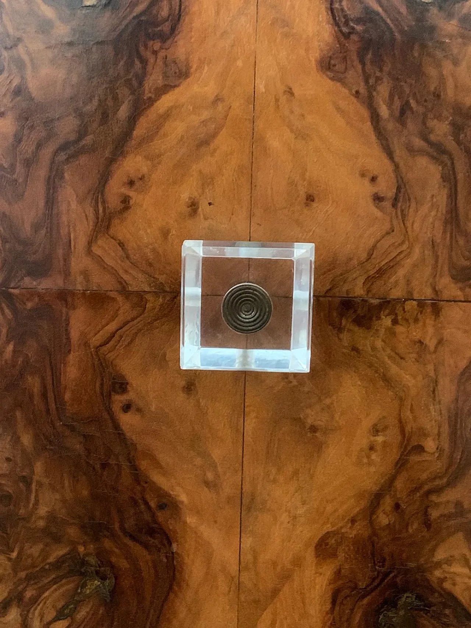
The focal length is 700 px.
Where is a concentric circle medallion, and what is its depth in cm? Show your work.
Position in the image: (247, 308)
Opposite edges: (238, 284), (255, 332)
Apparent size = √((255 − 238)² + (332 − 284)²) = 51 px
True size ≈ 2.4 cm
Distance from the camera = focal length × true size ÷ apparent size = 700 × 2.4 ÷ 51 = 32.9 cm
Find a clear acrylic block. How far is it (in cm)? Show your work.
Position in the image: (247, 305)
Opposite edges: (181, 302), (311, 309)
Apparent size = √((311 − 181)² + (309 − 302)²) = 130 px
True size ≈ 6.1 cm
Distance from the camera = focal length × true size ÷ apparent size = 700 × 6.1 ÷ 130 = 32.8 cm
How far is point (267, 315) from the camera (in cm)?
32.7
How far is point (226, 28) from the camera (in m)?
0.331
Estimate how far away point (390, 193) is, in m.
0.335
